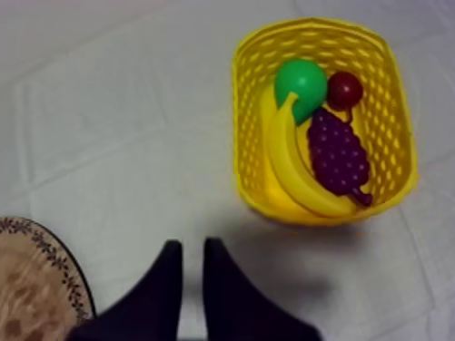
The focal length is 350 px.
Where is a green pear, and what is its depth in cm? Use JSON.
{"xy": [301, 84], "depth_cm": 38.7}
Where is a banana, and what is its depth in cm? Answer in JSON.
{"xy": [291, 158], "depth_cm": 38.4}
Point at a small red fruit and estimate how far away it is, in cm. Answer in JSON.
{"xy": [344, 90], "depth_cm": 39.2}
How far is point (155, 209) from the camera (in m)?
0.429
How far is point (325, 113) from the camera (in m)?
0.392
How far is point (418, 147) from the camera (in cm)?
39.3
